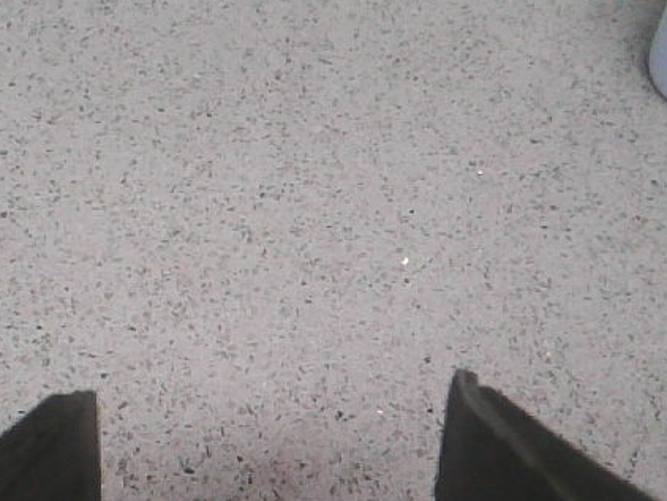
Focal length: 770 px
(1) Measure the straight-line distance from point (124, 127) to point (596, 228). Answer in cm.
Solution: 20.3
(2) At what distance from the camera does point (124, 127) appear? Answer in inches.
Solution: 12.8
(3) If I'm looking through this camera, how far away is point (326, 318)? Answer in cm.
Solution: 29.8
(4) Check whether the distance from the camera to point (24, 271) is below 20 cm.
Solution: No.
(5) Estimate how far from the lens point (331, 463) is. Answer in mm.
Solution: 272
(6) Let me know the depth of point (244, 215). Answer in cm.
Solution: 31.4
